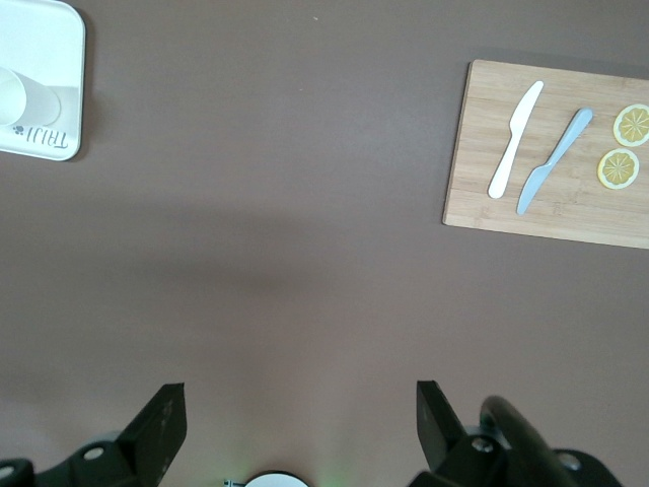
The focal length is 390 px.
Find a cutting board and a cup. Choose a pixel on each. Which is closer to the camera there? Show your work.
Cutting board: pixel (573, 207), depth ≈ 59.2 cm
Cup: pixel (27, 103), depth ≈ 51.7 cm
Comparison: 51.7 < 59.2
Closer: cup
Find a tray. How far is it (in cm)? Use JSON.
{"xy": [44, 30], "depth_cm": 55.9}
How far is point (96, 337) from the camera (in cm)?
65.5
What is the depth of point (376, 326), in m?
0.644
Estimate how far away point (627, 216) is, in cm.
59.6
